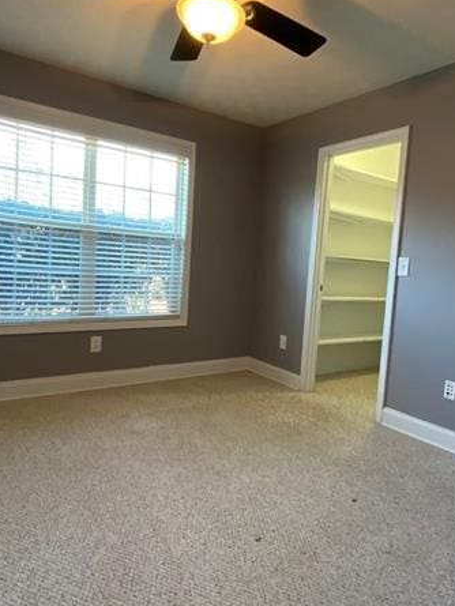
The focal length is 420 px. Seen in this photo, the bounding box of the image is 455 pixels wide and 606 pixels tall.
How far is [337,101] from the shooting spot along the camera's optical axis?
3.29m

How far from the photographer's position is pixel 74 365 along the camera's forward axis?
3.33 m

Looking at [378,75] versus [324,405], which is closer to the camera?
[378,75]

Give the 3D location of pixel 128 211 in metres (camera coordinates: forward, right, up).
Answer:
(3.43, -0.80, 0.74)

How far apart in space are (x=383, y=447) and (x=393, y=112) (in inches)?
88.8

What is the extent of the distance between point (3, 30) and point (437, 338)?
330 cm

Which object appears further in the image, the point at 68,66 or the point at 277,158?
the point at 277,158

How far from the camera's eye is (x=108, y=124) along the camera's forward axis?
3.21 m

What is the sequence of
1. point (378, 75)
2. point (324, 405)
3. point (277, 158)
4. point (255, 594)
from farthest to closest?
point (277, 158)
point (324, 405)
point (378, 75)
point (255, 594)

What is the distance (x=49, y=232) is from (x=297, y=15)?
2155 millimetres

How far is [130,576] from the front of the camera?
4.78 feet

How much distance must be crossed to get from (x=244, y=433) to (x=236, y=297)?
1683mm

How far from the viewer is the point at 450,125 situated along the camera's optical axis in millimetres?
2596

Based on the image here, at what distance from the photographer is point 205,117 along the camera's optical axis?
3.69 meters

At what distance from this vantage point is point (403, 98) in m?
2.84

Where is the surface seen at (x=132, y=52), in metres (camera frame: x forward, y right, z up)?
(2.68, -0.60, 1.61)

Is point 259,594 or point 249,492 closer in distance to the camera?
point 259,594

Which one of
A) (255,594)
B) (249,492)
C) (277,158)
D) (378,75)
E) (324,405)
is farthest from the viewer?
(277,158)

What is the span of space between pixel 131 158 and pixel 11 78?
0.95 metres

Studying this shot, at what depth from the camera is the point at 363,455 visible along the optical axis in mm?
2480

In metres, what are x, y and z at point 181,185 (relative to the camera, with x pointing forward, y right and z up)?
(3.67, -0.39, 1.03)

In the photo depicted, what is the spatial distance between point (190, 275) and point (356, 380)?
1.90 metres

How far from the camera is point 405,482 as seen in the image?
2.19 m
